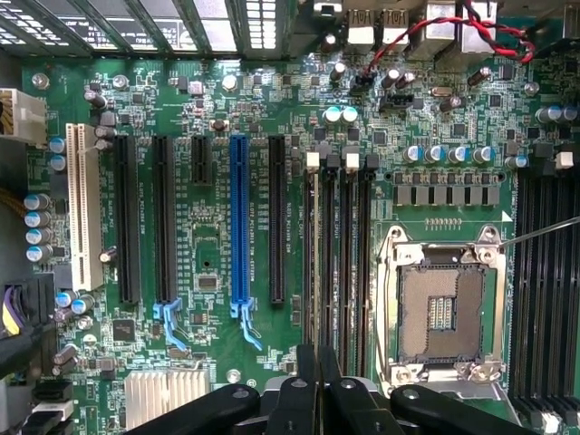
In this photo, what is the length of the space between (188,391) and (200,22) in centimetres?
19.3

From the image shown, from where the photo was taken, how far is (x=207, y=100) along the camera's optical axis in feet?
0.647

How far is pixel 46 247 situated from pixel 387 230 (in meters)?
0.192

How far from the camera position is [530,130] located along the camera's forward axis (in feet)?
0.674

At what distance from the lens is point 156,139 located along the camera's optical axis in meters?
0.190

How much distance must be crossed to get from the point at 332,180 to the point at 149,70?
0.117m

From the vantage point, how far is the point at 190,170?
0.644 ft

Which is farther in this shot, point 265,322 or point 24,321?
point 265,322

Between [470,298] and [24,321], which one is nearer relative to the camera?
[24,321]

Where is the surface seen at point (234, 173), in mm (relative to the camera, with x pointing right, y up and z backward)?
(-30, 26, -192)

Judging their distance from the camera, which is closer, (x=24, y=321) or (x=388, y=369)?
(x=24, y=321)

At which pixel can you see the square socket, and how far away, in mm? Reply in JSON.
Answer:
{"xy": [444, 308], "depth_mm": 210}

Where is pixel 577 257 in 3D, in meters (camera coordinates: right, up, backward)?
(0.172, -0.022, -0.211)

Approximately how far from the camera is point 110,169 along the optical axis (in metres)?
0.196

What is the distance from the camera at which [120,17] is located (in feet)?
0.505

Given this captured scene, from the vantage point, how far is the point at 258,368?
0.209 m

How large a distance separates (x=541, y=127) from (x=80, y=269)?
27.1 centimetres

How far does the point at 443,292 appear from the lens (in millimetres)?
209
